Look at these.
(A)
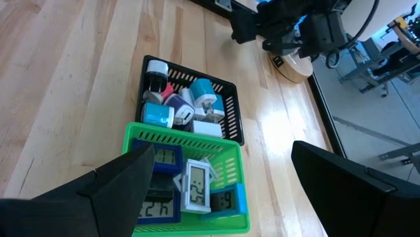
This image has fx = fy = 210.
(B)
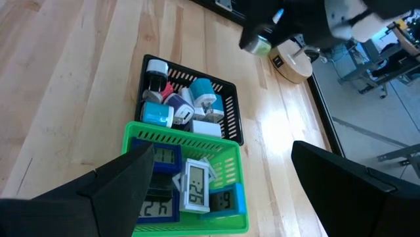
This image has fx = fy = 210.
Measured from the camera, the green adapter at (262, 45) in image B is 33.8cm away.
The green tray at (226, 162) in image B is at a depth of 30.1cm.
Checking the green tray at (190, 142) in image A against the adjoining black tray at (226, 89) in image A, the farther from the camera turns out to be the adjoining black tray.
